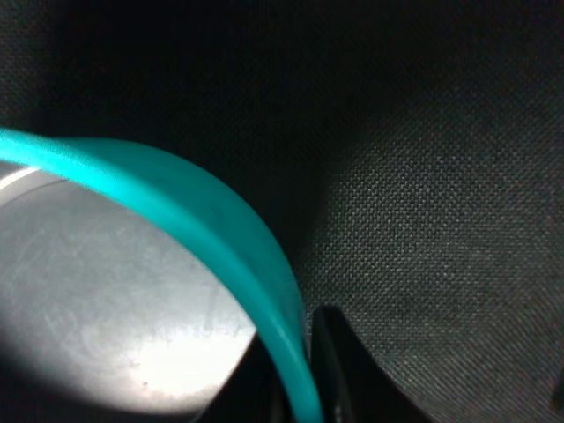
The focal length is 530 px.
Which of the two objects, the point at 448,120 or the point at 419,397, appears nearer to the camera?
the point at 448,120

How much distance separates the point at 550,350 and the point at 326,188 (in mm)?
110

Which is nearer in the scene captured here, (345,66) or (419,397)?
(345,66)

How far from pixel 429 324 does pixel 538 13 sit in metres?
0.11

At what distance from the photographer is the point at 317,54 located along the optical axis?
0.578ft

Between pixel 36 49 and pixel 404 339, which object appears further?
pixel 404 339

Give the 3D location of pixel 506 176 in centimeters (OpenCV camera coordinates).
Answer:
(7.9, -1.1, 18.9)

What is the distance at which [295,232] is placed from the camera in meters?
0.19

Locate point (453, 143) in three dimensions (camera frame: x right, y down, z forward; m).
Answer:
(0.059, -0.023, 0.186)

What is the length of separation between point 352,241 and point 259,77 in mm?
67

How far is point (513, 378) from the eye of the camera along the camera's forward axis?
212 millimetres

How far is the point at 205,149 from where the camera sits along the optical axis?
18.3cm

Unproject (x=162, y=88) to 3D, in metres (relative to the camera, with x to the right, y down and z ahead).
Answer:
(-0.039, -0.040, 0.178)

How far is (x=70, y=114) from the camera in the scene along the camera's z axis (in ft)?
0.59

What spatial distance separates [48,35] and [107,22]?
0.063 feet

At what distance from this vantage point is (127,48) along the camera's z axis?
0.17 metres

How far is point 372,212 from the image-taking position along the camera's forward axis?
0.19 metres

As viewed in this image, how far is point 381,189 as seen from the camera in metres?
0.19

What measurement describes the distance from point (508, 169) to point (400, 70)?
5.2 centimetres

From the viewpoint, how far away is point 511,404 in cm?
21.5
